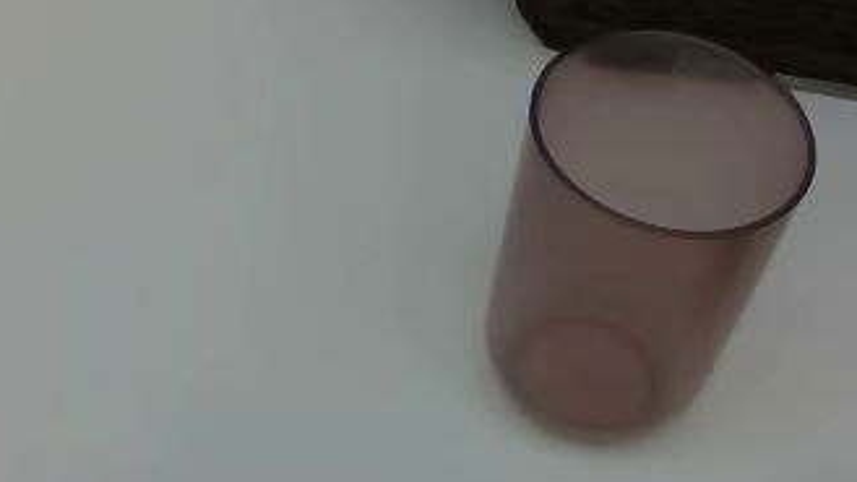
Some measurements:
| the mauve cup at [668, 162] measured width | 6 centimetres |
